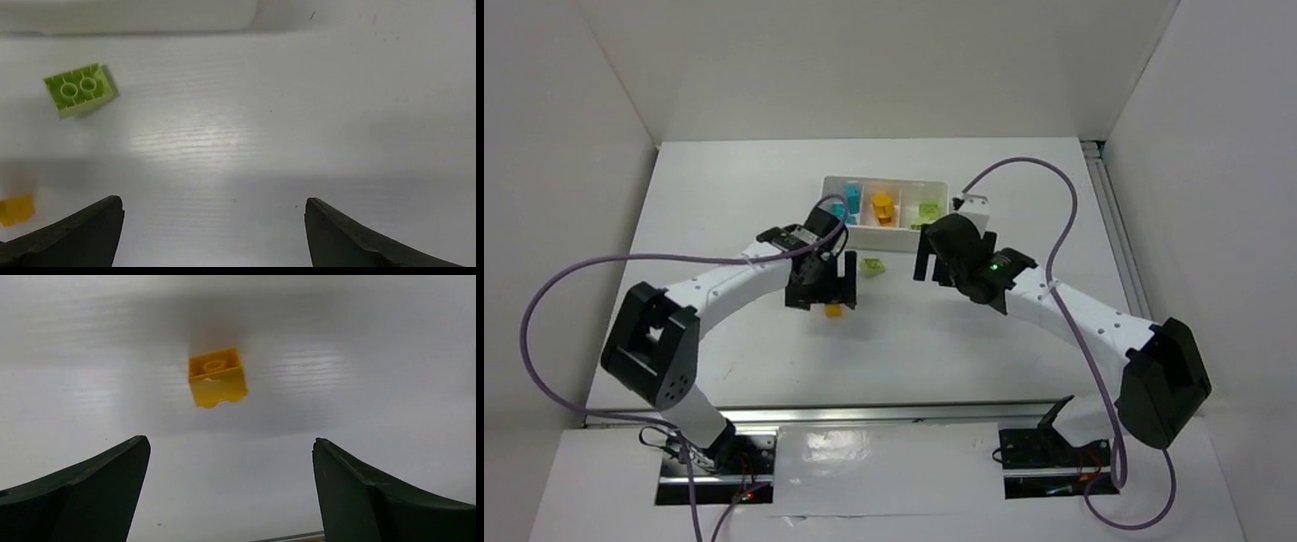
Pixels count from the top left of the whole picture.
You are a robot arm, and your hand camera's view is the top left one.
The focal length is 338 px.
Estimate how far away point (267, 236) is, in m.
0.279
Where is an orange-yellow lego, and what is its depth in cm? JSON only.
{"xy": [4, 210], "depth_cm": 28.6}
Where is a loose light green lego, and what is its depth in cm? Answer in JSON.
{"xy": [79, 89], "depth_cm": 28.8}
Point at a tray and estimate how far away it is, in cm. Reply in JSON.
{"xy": [157, 12], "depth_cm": 22.8}
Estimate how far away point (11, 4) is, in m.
0.217
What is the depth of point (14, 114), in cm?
31.2
